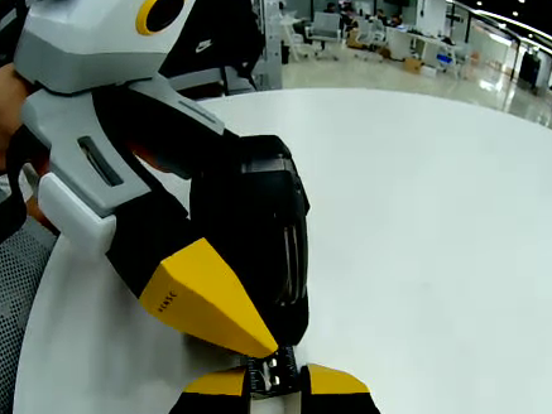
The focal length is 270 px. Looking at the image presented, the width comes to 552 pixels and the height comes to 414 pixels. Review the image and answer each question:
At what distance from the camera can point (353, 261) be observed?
6.42 inches

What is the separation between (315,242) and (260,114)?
0.258 metres

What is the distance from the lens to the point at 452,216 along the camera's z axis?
0.607 feet

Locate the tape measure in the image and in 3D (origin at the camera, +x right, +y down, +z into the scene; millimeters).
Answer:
(274,375), at (-1, 73, 100)

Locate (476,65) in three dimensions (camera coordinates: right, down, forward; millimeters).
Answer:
(3484, -2630, 3236)

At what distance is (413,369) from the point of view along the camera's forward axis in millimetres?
109

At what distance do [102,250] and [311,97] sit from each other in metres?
0.407

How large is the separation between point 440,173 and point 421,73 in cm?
396.0

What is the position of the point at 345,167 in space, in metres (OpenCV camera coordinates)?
(0.064, -0.038, 0.243)

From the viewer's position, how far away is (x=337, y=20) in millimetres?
3454

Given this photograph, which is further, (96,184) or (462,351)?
(462,351)

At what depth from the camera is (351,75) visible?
285.3 centimetres

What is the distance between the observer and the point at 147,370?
4.64 inches

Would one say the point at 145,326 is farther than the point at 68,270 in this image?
No

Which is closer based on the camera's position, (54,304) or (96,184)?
(96,184)

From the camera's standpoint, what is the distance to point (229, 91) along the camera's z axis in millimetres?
1026

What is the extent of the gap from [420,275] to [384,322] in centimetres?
4.2

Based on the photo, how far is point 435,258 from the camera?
0.158 meters
